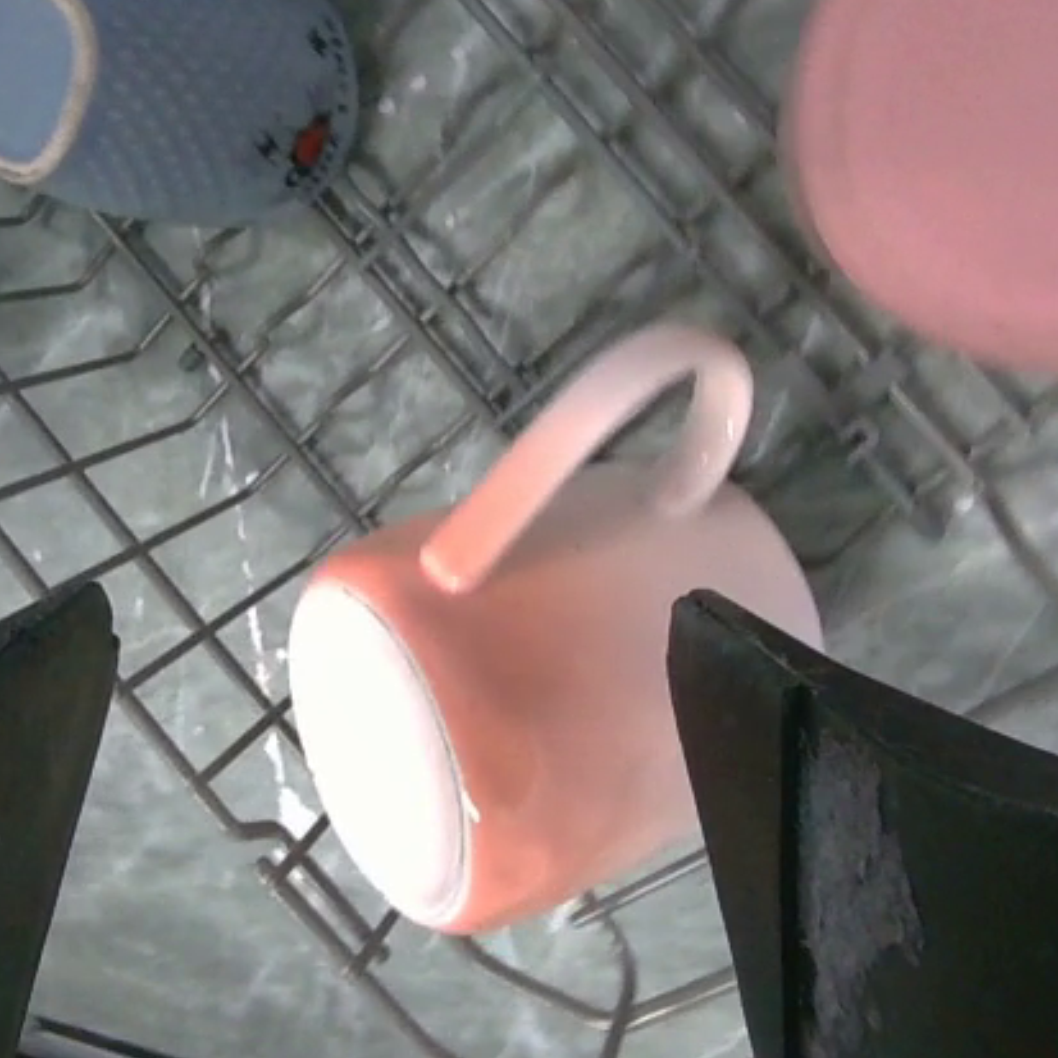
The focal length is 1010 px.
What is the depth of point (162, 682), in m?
0.37
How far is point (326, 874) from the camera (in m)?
0.36
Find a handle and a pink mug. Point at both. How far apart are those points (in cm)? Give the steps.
Handle: at (623, 380), depth ≈ 18.4 cm
Pink mug: at (480, 700), depth ≈ 17.7 cm
Gap in the image plane ≈ 6.3 cm
Depth gap = 18.4 − 17.7 = 0.7 cm
Total distance = √(gap in the image plane² + depth gap²) = √(6.3² + 0.7²) = 6.3 cm
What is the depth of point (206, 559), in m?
0.34
